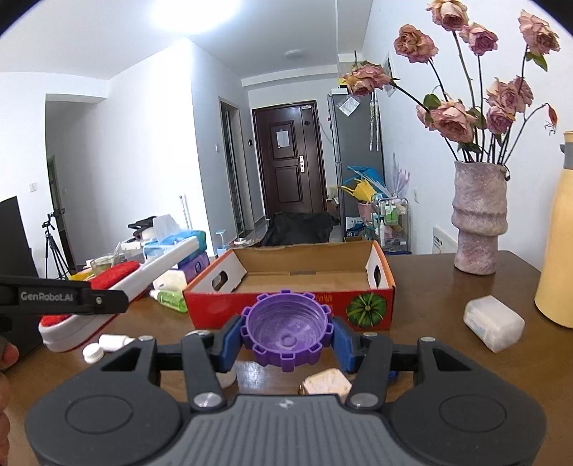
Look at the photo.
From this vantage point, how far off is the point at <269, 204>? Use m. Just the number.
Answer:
4.90
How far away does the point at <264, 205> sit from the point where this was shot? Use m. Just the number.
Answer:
4.90
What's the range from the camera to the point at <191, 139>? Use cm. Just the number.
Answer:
254
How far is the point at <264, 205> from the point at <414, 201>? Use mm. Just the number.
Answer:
3456
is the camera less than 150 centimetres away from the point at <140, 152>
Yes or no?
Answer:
No
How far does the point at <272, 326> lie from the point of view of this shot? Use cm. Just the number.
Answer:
14
